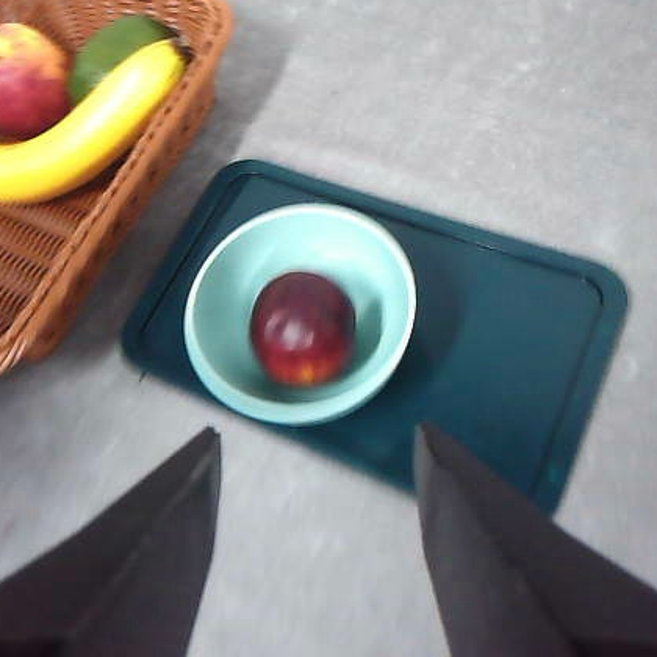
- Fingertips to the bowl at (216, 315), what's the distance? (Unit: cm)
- roughly 26.8 cm
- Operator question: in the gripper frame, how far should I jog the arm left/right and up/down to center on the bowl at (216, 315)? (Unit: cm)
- left by 5.4 cm, down by 8.6 cm
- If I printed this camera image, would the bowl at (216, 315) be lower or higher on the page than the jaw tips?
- higher
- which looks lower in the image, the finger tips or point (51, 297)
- the finger tips
